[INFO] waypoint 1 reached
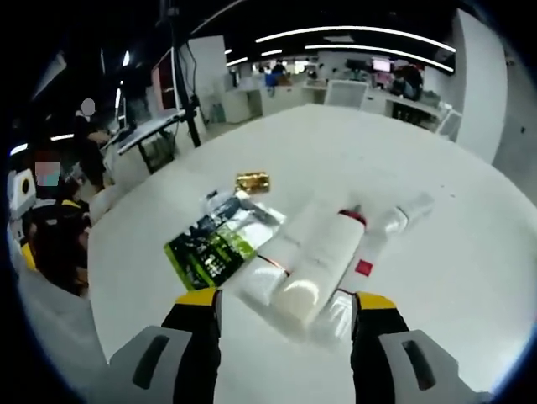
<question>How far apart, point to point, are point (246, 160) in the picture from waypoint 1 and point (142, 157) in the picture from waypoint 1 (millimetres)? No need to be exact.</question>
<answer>1332</answer>
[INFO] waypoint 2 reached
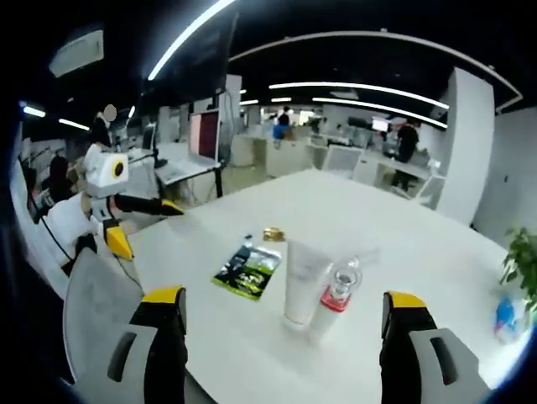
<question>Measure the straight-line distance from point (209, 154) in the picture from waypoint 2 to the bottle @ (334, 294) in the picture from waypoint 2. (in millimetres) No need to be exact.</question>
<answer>759</answer>
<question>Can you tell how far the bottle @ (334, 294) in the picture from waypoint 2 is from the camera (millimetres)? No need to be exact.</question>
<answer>193</answer>
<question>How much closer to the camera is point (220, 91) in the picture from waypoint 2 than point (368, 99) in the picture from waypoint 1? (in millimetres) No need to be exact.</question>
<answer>1150</answer>
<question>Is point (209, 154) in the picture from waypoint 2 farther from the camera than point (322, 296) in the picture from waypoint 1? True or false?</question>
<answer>true</answer>
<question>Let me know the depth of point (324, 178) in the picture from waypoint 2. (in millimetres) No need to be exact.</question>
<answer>1092</answer>
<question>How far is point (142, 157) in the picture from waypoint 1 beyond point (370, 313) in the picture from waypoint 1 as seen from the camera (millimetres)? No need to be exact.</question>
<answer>1053</answer>
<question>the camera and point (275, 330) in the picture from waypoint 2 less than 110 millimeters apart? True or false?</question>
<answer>false</answer>
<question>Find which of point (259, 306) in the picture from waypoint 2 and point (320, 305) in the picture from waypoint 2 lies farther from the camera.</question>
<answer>point (259, 306) in the picture from waypoint 2</answer>
